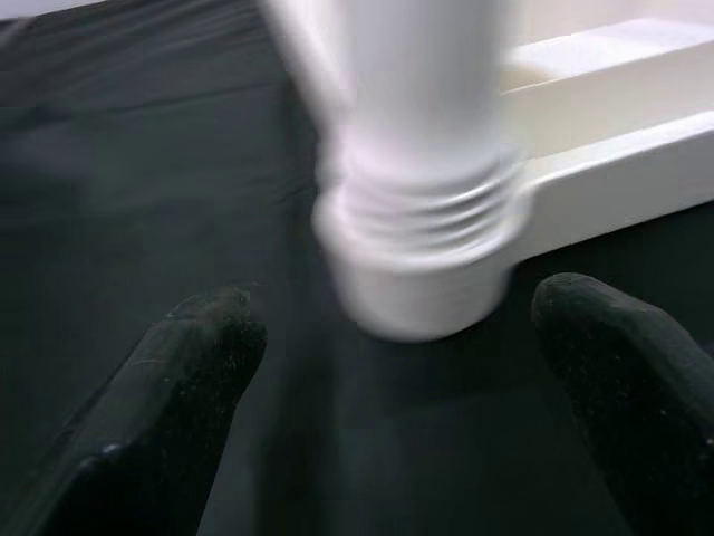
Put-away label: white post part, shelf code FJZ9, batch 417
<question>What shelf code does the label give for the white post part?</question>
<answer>FJZ9</answer>
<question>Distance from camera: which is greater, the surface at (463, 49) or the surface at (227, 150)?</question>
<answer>the surface at (227, 150)</answer>
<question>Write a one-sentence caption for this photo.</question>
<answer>Two dark gripper fingers are positioned on either side of a white, rounded post on a dark surface.</answer>
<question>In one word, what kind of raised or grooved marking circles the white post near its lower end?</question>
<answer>Rings</answer>
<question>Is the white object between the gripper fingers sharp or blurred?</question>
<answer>Blurred</answer>
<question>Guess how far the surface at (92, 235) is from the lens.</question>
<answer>roughly 0.193 meters</answer>
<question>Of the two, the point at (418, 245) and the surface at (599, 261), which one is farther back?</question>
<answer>the surface at (599, 261)</answer>
